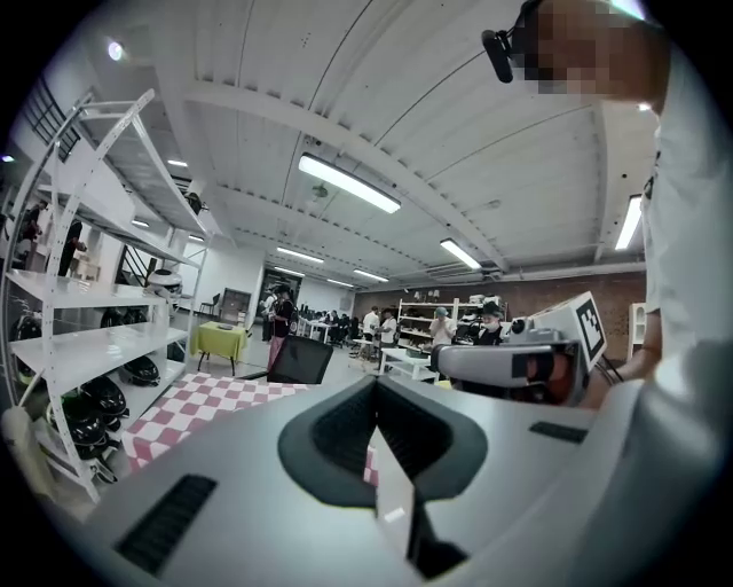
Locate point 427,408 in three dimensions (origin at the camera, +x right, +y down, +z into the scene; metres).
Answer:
(0.025, 0.050, 0.064)

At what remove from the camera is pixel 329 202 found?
258.2 cm

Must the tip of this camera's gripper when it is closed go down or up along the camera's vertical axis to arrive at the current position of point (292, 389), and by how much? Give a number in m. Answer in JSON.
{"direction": "down", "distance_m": 0.485}

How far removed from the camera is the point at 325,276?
4927 mm

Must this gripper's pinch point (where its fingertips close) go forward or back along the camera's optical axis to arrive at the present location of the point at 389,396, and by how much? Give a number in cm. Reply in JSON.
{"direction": "back", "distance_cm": 2.0}

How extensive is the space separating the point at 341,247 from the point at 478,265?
10.229 ft

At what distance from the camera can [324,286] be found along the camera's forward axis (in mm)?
5131

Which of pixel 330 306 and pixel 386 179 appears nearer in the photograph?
pixel 386 179

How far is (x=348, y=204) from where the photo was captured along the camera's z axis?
2586 millimetres

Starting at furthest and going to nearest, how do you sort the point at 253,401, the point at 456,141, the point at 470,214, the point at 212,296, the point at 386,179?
the point at 212,296, the point at 470,214, the point at 386,179, the point at 456,141, the point at 253,401

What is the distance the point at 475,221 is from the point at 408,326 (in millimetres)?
3509

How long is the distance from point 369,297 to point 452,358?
17.052 ft

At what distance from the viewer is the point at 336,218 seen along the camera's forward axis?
10.062 ft

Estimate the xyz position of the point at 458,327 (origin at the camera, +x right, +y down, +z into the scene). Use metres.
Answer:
(2.102, 0.812, 3.769)

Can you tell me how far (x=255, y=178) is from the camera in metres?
2.061

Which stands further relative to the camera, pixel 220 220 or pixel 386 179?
pixel 220 220

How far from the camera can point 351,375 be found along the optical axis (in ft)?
10.933

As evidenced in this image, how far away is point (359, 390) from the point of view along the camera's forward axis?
8.6cm

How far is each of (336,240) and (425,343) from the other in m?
3.542

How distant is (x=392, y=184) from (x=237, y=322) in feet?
18.383

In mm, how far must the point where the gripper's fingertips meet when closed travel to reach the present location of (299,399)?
57

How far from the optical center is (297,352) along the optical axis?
1308 mm

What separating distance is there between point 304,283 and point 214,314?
3.087 meters

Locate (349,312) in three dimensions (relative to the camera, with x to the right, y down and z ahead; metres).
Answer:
(-0.601, 0.614, 5.361)

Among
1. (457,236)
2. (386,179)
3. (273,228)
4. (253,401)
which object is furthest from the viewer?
(273,228)

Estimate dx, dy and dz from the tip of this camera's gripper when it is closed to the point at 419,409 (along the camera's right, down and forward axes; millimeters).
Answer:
(14, -1, -43)
